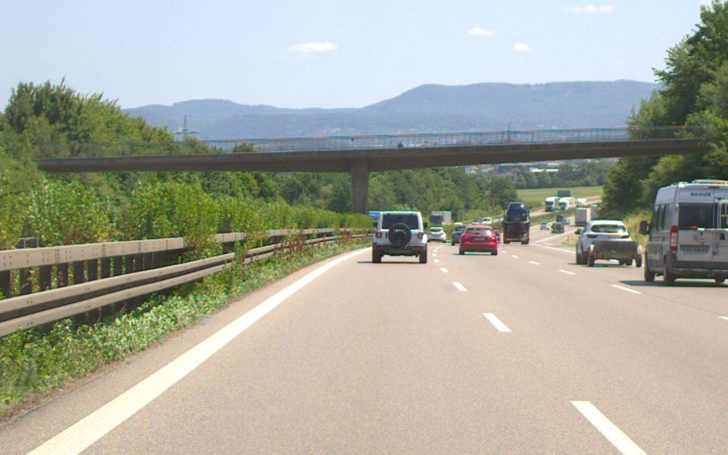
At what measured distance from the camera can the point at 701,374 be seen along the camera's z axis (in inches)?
870

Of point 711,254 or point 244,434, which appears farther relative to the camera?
point 711,254

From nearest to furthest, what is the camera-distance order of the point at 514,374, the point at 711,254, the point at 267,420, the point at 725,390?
the point at 267,420, the point at 725,390, the point at 514,374, the point at 711,254

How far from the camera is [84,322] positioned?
2325cm

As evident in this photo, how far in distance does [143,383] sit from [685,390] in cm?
476

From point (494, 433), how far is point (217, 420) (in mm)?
2104

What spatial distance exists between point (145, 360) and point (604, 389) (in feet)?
17.3

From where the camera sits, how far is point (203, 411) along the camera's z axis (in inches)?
684

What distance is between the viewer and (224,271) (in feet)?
134

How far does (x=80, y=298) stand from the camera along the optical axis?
23359mm

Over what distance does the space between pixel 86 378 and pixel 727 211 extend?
37.2 m

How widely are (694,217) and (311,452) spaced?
39290 mm

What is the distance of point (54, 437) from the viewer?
49.5 feet

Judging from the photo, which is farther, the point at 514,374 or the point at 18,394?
the point at 514,374

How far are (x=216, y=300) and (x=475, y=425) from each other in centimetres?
1793

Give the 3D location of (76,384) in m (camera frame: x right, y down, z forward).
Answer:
(-2.41, 1.31, 19.18)

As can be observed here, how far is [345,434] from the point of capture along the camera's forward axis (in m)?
15.6

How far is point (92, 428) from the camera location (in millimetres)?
15766

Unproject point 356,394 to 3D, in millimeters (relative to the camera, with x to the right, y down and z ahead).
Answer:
(-63, 1389, 19029)

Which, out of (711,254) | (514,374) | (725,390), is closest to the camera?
(725,390)

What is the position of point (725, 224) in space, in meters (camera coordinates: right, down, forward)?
(8.41, -0.07, 52.88)

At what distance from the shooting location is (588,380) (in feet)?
68.9
